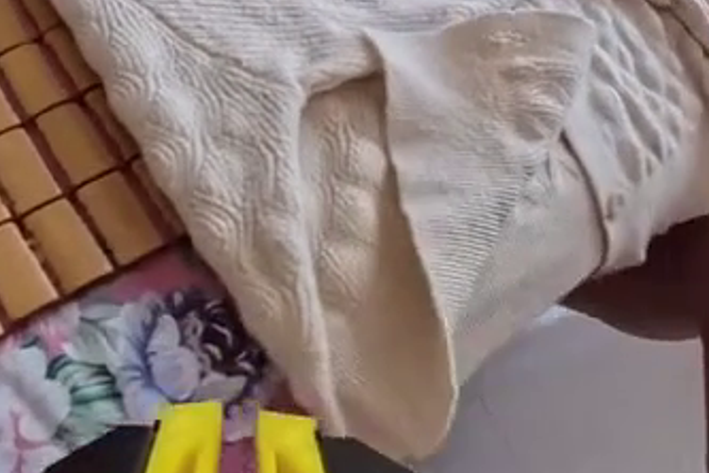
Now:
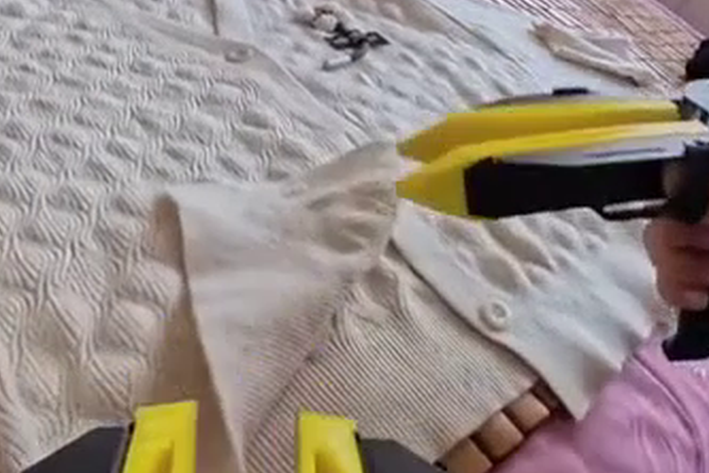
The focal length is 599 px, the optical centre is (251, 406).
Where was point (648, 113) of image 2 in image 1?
moved
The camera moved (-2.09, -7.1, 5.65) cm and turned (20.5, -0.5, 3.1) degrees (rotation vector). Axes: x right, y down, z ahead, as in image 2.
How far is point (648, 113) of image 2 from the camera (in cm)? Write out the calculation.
In image 1: it moved, so can't triangulate
Depth by eye ≈ 18.0 cm
